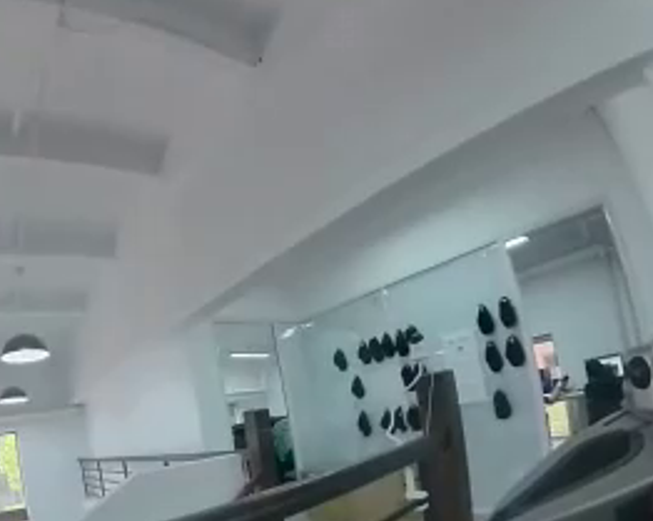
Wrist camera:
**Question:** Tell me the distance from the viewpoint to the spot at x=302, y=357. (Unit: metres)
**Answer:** 4.69 m

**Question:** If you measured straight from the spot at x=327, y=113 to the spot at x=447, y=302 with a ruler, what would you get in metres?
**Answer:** 2.23 m

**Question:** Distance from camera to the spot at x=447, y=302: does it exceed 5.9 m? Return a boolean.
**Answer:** False

